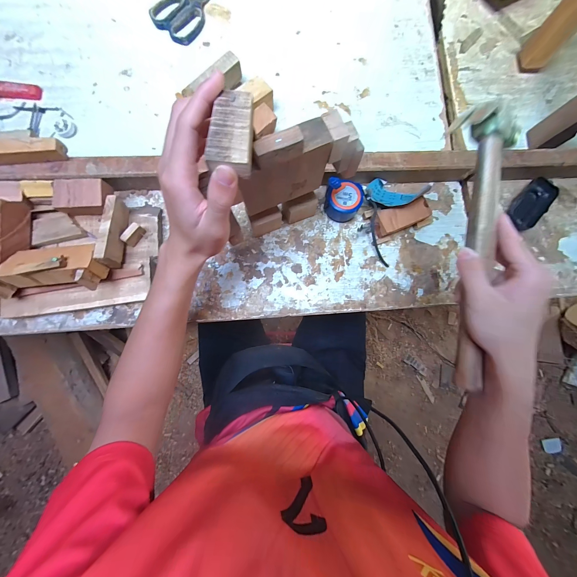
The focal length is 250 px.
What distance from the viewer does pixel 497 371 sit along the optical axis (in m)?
0.270

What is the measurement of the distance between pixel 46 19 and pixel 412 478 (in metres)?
1.724

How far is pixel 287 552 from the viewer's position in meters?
0.215

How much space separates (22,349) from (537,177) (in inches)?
61.80

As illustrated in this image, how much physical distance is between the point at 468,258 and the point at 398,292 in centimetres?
17.0

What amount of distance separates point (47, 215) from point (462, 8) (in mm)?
915

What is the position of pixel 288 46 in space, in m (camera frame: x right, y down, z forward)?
(0.000, -0.485, 0.495)

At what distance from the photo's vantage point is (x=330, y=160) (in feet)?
0.973

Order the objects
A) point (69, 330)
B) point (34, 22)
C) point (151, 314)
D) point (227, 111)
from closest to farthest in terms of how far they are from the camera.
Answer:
1. point (227, 111)
2. point (151, 314)
3. point (69, 330)
4. point (34, 22)

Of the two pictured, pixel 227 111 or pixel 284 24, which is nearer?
pixel 227 111

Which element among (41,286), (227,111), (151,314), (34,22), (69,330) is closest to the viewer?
(227,111)

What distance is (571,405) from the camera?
3.767 ft

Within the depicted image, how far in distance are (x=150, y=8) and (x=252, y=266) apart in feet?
1.740

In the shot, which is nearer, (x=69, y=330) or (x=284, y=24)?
(x=69, y=330)

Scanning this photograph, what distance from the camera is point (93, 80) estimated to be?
44.8cm

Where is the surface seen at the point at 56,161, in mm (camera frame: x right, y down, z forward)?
(-349, -192, 372)

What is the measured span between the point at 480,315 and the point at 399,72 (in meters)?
0.530

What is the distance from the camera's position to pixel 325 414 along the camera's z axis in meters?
0.449

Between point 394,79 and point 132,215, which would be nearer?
point 132,215

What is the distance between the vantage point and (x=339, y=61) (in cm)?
49.9

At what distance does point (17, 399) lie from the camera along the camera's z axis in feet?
3.067

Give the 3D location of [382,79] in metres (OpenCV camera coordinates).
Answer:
(0.189, -0.421, 0.497)

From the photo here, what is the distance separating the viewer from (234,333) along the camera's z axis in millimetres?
646
